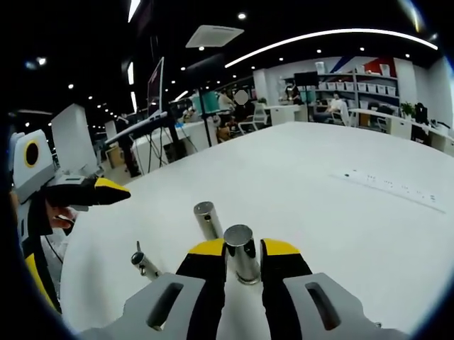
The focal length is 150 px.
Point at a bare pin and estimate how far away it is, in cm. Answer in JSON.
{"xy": [206, 219], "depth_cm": 12.3}
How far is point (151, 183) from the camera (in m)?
0.359
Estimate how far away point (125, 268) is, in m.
0.125
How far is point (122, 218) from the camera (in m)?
0.228
